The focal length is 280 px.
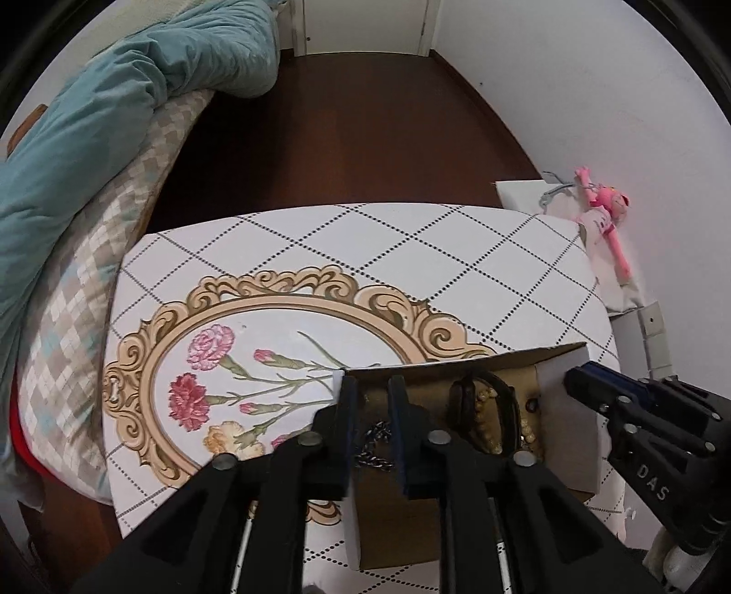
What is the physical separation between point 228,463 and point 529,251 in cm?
30.5

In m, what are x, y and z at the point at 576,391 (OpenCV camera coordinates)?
(0.125, 0.049, 0.129)

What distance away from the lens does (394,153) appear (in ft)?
2.945

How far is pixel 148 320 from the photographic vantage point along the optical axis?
0.205m

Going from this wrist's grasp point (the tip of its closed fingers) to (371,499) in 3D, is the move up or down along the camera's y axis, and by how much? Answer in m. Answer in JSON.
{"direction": "down", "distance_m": 0.104}

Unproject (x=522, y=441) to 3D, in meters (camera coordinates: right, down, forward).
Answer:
(0.126, 0.107, 0.186)

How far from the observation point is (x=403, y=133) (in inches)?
37.15

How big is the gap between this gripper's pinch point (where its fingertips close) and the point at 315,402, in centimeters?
8.4

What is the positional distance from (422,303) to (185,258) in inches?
8.96

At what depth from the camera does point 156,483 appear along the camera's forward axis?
0.514 ft

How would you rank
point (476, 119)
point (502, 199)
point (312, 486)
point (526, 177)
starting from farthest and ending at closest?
point (476, 119)
point (526, 177)
point (502, 199)
point (312, 486)

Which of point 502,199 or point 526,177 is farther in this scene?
point 526,177

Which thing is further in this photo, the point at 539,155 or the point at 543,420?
the point at 539,155

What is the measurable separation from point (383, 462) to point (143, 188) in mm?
454

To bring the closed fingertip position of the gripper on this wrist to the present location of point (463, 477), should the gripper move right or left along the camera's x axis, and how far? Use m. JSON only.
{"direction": "right", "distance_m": 0.024}

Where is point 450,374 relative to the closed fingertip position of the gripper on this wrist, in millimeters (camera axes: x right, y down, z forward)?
(57, 9, 53)

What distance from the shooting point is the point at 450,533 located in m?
0.043

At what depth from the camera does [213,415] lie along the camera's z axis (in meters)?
0.186

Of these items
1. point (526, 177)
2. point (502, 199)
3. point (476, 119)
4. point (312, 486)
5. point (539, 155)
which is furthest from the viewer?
point (476, 119)

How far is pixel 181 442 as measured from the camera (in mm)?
174

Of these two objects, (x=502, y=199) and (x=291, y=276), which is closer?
(x=291, y=276)

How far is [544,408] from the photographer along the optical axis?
0.195m

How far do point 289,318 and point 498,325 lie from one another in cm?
17.7

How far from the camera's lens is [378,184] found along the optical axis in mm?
841

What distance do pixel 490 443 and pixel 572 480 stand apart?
0.268 ft

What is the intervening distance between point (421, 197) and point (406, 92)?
77.1cm

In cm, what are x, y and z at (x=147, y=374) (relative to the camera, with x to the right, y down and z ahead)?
(-19.8, 5.7, 18.9)
